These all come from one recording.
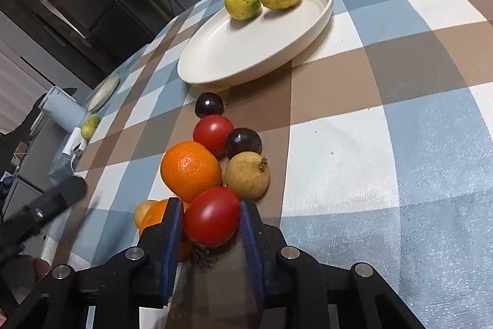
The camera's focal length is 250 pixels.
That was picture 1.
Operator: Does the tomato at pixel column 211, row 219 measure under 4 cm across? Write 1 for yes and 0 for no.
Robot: 1
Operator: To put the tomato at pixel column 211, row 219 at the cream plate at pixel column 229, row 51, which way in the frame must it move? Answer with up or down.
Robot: up
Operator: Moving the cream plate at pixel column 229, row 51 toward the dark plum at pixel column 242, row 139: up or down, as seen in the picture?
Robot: down
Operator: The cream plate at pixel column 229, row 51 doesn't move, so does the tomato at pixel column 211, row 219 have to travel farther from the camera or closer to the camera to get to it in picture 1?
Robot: farther
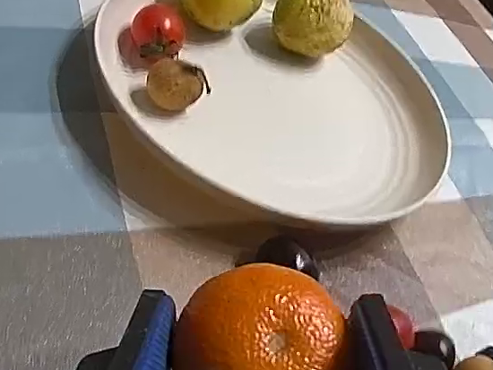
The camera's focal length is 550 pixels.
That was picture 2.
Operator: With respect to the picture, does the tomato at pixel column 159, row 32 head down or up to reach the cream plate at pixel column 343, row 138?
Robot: down
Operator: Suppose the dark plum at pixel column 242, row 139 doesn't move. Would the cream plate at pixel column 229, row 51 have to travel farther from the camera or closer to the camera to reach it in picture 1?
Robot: closer
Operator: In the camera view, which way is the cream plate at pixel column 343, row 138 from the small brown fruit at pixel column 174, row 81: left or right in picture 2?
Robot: right
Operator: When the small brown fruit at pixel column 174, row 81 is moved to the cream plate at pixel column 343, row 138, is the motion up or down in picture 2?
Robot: down
